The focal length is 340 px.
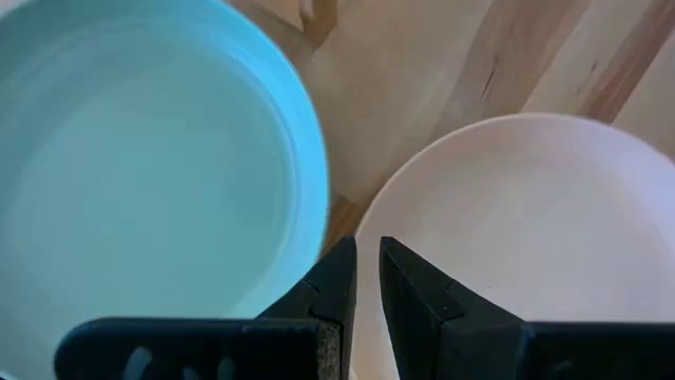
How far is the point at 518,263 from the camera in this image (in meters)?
0.181

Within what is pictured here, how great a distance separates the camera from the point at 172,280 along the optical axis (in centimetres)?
18.1

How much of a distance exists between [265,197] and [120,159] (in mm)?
84

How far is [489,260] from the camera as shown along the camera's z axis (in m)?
0.182

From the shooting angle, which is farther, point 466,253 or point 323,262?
point 466,253

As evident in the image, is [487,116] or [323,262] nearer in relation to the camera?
[323,262]

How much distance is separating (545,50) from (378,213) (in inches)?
5.03

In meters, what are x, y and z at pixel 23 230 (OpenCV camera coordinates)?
(-0.172, 0.020, 0.183)

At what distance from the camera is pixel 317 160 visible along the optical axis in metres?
0.170

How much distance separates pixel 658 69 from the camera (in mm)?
182

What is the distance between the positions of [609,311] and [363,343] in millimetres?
131

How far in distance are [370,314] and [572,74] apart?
6.65 inches

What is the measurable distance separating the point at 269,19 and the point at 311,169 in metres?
0.088

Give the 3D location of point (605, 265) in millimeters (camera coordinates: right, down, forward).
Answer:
(142, 39, 180)

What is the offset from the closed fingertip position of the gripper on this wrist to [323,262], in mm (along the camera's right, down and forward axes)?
(-14, -2, -26)

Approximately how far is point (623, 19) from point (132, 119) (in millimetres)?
274

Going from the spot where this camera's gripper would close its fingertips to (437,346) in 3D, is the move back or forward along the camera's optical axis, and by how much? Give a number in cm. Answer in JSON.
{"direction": "back", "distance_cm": 4.9}

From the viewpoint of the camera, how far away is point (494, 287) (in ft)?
0.594

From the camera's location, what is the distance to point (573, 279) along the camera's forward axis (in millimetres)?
180

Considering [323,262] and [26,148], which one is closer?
[323,262]

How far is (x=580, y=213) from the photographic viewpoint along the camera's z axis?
0.181 metres

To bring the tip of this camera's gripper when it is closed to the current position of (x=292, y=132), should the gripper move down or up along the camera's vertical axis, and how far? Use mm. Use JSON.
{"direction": "up", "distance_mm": 51}

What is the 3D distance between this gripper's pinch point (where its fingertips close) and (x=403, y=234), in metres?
0.077

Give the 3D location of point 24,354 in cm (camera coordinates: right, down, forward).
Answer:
(-15.0, 7.6, 16.1)

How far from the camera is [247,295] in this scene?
0.587 feet
